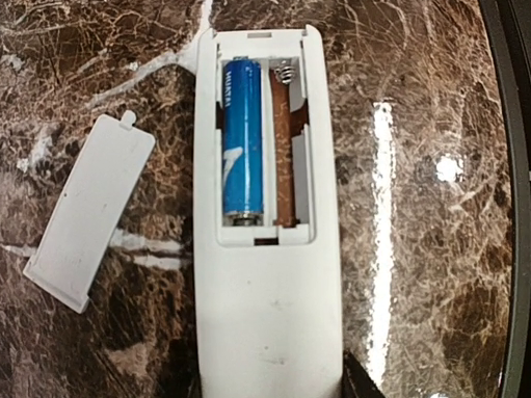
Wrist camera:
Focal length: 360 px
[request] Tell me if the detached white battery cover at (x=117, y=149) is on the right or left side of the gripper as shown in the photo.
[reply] Left
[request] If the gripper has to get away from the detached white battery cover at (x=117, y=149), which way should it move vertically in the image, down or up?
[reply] Down
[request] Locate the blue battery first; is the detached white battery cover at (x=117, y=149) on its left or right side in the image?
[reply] Left
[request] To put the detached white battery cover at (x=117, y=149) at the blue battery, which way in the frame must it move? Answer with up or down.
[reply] Up
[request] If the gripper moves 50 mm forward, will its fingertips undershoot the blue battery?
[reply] No
